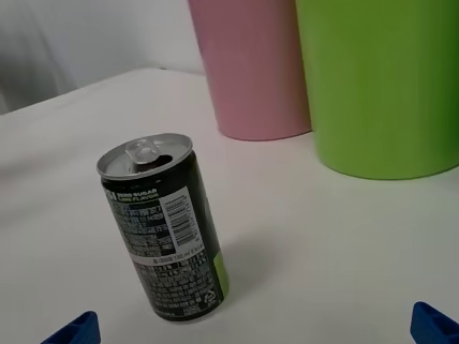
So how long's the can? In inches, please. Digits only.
4.4

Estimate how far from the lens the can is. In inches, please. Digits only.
8.7

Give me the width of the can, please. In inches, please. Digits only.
2.0

